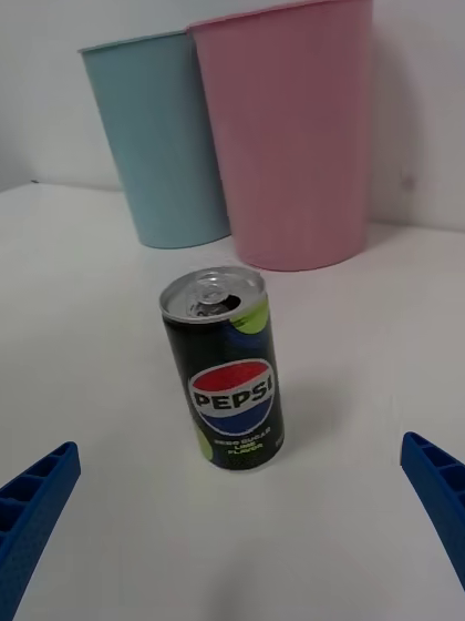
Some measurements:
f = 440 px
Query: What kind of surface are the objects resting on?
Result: They are resting on a smooth white surface.
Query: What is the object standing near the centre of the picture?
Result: It is an opened can of Pepsi Zero Sugar, lime flavor.
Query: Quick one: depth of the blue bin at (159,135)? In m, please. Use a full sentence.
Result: Judging by eye, the blue bin at (159,135) is 0.476 m from the camera.
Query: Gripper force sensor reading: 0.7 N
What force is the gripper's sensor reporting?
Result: The gripper's force sensor is reporting 0.7 N.
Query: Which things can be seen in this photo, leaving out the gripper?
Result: Pepsi can, pink bin, light blue bin
